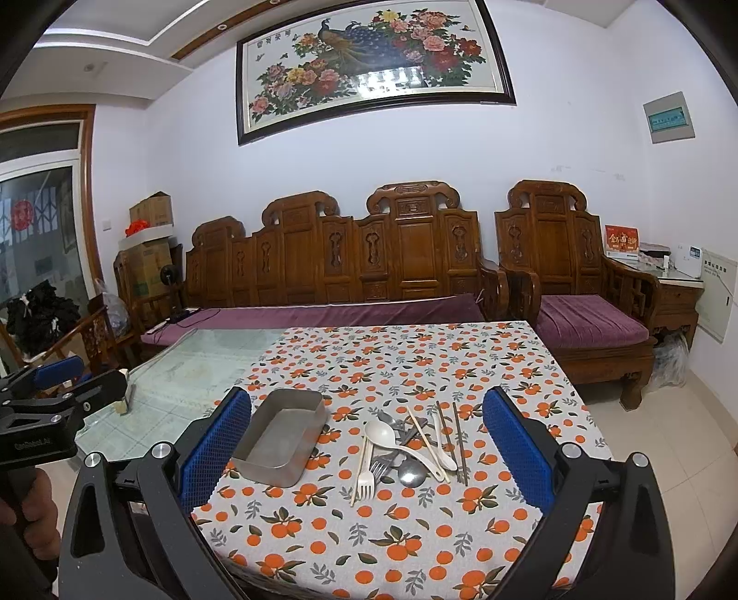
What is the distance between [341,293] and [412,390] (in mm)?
1105

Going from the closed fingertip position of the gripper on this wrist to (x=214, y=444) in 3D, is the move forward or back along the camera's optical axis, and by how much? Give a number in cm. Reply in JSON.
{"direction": "back", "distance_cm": 5.0}

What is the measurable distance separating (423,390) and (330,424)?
21.3 centimetres

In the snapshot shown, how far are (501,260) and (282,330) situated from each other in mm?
1190

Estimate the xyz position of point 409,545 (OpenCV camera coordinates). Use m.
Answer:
(0.054, 0.300, 0.269)

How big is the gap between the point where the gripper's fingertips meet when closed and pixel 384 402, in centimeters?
47.3

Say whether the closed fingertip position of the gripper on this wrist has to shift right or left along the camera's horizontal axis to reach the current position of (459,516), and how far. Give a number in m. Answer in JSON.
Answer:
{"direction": "right", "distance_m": 0.125}

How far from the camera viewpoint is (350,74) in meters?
1.294

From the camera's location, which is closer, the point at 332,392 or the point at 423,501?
the point at 423,501

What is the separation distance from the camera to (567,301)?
1.193 m

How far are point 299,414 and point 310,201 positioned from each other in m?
1.394

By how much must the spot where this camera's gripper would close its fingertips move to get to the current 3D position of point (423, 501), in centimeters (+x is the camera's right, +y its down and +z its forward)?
(8.0, 23.6, 20.8)

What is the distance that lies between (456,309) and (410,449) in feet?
3.267

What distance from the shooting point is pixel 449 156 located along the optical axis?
4.545 ft

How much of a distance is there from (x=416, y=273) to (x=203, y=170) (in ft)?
5.821

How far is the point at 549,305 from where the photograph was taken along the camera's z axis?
116.3 cm

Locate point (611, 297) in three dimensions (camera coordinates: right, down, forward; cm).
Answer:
(135.3, -7.7, 114.2)

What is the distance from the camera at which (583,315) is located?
39.70 inches

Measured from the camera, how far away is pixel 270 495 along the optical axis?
36.3 cm

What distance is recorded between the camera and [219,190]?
1.753 metres

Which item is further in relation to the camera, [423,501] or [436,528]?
[423,501]

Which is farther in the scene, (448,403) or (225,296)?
(225,296)

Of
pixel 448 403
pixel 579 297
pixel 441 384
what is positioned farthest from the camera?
pixel 579 297

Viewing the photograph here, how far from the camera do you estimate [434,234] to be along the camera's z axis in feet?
4.894

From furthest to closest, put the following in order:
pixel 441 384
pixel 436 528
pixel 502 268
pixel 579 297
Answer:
pixel 579 297, pixel 502 268, pixel 441 384, pixel 436 528

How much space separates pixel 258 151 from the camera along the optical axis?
160.1 cm

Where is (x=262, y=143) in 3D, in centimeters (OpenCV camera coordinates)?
(-70.3, -112.8, 157.4)
